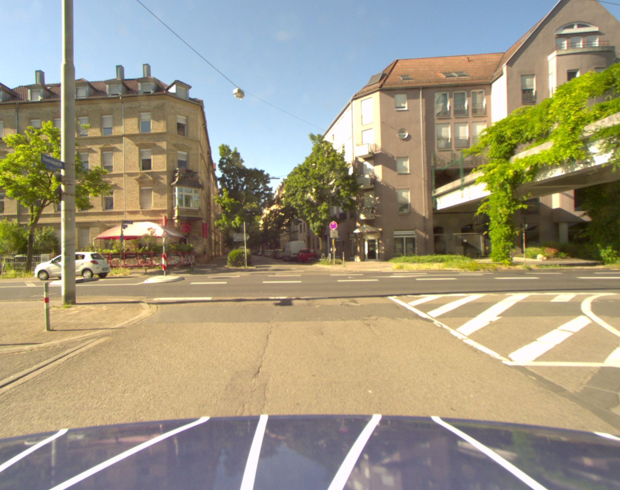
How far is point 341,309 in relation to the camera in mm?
8260

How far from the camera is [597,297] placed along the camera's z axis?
33.0 feet

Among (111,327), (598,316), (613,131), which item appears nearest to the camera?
(111,327)

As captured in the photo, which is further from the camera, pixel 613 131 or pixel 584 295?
pixel 613 131

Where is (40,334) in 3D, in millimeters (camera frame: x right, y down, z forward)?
(-5267, 1749, 5831)

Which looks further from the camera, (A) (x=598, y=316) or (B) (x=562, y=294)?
(B) (x=562, y=294)

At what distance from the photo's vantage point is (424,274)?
1699cm

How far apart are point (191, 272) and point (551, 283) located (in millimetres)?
17143

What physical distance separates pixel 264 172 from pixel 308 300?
129 feet

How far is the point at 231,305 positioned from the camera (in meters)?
8.65

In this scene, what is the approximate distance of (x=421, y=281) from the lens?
13763 millimetres

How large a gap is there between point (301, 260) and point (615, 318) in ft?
93.9

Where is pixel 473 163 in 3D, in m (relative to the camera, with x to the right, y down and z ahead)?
(13.77, -7.01, 31.15)

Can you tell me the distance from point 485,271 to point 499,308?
486 inches

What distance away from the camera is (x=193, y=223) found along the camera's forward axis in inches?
1235

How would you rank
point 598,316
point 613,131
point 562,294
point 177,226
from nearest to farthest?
1. point 598,316
2. point 562,294
3. point 613,131
4. point 177,226

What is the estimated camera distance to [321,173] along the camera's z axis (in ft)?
93.0

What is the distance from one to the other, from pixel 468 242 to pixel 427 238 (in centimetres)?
686

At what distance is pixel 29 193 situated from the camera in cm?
1818

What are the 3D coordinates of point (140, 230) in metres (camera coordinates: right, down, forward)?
(-13.62, -1.12, 25.00)

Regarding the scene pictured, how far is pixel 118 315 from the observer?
296 inches

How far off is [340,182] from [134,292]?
1857 centimetres

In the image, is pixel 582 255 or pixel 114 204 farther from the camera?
pixel 114 204
